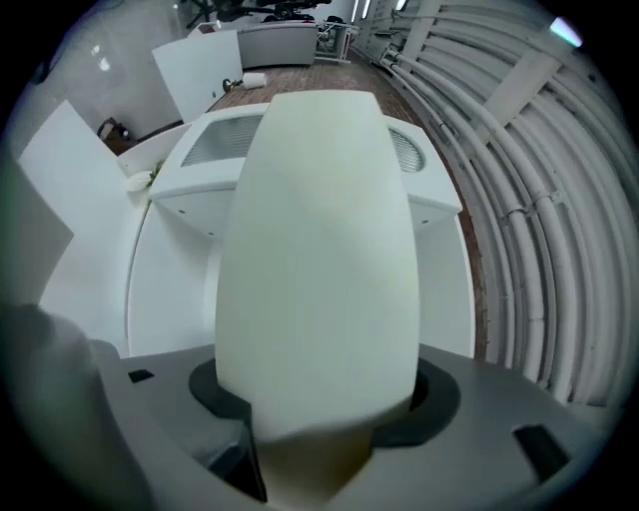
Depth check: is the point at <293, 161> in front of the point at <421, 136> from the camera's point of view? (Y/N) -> Y
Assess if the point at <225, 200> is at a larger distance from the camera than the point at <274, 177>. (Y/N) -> Y
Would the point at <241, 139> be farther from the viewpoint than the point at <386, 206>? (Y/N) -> Y
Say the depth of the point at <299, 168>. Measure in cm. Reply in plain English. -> From the viewpoint of this photo, the point at <299, 168> is 6.8 cm away.
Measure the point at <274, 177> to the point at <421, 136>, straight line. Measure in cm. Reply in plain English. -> The estimated distance from the point at <421, 136> to the point at <274, 177> is 49.2 cm.
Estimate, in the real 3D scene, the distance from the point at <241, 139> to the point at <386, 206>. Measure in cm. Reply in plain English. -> The point at <241, 139> and the point at <386, 206> are 34.2 cm apart.
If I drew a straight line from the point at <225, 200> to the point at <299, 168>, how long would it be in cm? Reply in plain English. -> The real-world distance between the point at <225, 200> and the point at <299, 168> is approximately 24.7 cm.
